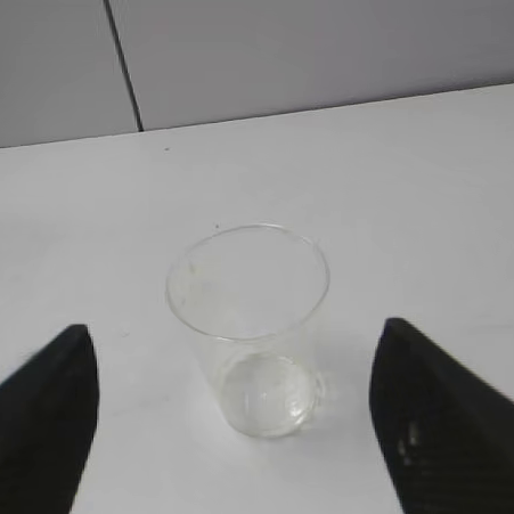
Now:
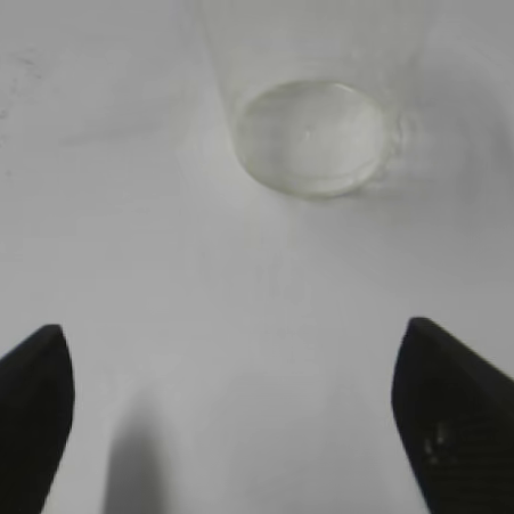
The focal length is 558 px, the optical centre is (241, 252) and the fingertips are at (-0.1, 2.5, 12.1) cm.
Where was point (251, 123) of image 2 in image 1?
[229, 389]
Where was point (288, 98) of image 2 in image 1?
[249, 369]
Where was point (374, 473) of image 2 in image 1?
out of view
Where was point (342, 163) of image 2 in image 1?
[287, 412]
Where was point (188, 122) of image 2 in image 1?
[188, 392]
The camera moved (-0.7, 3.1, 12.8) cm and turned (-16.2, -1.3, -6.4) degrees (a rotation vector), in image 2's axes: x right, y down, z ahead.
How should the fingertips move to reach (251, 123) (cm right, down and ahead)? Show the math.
Same point in image 1: (229, 389)
Lens distortion: small
Without the rotation = (229, 389) rotated by (16.2, 1.3, 6.4) degrees = (236, 227)
Shift in y = 227 − 123 = 104 px
Pixels from centre = 227 − 252 = -25 px
Depth = (focal length × move down − pixels from centre × move ahead) / shift = (558 × 3.1 − (-25) × 12.8) / 104 = (1729.8 − (-320)) / 104 = 2049.8 / 104 = 19.7 cm
Right of the camera = (x − centre x) × depth / focal length = (251 − 241) × 19.7 / 558 = 0.4 cm
Down from the camera = (y − centre y) × depth / focal length = (123 − 252) × 19.7 / 558 = -4.6 cm
Offset = (right, down, depth) − fingertips = (0.4, -4.6, 19.7) − (-0.1, 2.5, 12.1) = (0.5, -7.1, 7.6) cm
Between the fingers? no
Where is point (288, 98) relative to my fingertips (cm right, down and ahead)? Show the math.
Same point in image 1: (249, 369)
Lens distortion: small
Without the rotation = (249, 369) rotated by (16.2, 1.3, 6.4) degrees = (257, 211)
Shift in y = 211 − 98 = 113 px
Pixels from centre = 211 − 252 = -41 px
Depth = (focal length × move down − pixels from centre × move ahead) / shift = (558 × 3.1 − (-41) × 12.8) / 113 = (1729.8 − (-524.8)) / 113 = 2254.6 / 113 = 20.0 cm
Right of the camera = (x − centre x) × depth / focal length = (288 − 241) × 20.0 / 558 = 1.7 cm
Down from the camera = (y − centre y) × depth / focal length = (98 − 252) × 20.0 / 558 = -5.5 cm
Offset = (right, down, depth) − fingertips = (1.7, -5.5, 20.0) − (-0.1, 2.5, 12.1) = (1.8, -8.0, 7.9) cm
Between the fingers? no
